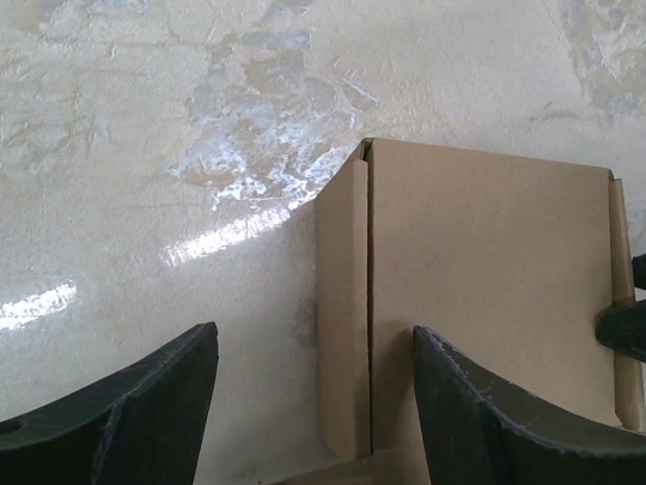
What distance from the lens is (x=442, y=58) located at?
239 mm

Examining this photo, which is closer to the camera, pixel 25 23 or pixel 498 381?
pixel 498 381

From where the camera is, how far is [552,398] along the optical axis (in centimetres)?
16.1

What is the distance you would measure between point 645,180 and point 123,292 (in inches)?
11.21

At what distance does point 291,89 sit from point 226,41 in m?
0.034

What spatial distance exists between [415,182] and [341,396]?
0.077m

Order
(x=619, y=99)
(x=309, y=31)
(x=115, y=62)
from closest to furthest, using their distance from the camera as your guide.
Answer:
(x=115, y=62), (x=309, y=31), (x=619, y=99)

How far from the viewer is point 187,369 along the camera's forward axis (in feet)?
0.387

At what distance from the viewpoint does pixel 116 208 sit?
188 millimetres

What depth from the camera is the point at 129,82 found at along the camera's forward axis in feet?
0.643

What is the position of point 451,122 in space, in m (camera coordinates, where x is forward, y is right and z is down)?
(0.235, 0.065, -0.060)

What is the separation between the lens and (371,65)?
0.228m

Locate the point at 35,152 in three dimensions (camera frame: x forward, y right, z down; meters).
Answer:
(0.183, -0.110, -0.034)

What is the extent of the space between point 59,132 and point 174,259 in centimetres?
6.6

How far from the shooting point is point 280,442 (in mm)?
191

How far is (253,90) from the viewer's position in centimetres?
21.0

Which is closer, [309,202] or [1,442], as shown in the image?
[1,442]

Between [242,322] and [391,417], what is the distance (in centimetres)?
7.8

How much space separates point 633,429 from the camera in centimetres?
16.6

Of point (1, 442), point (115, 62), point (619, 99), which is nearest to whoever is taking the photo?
point (1, 442)

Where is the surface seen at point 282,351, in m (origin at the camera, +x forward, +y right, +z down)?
(0.197, -0.017, 0.046)

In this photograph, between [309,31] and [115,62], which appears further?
[309,31]

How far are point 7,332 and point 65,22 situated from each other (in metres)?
0.124
